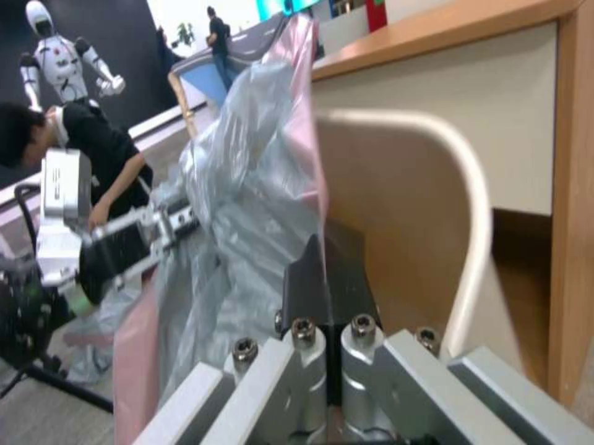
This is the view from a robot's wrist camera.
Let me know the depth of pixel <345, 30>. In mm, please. 1074 mm
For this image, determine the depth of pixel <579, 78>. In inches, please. 11.3 in
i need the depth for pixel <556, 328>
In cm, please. 38.3 cm
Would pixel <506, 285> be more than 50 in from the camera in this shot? no
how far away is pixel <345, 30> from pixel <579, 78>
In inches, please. 35.3 in
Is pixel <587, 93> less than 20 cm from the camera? no
